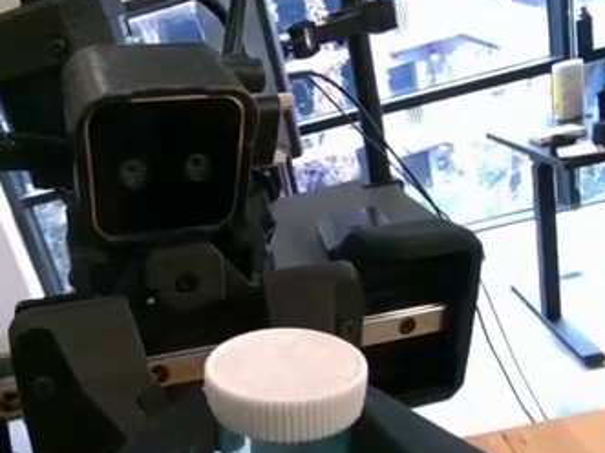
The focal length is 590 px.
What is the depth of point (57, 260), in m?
3.096
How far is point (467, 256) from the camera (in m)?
0.189
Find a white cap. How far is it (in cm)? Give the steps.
Pixel: (286, 377)
Endpoints: (205, 385), (366, 385)
Size in the image = 366 − 205 = 161 px
Actual size ≈ 2.5 cm
Distance from the camera = focal length × actual size / size in the image = 590 × 2.5 / 161 = 9.2 cm
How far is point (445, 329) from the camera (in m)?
0.190
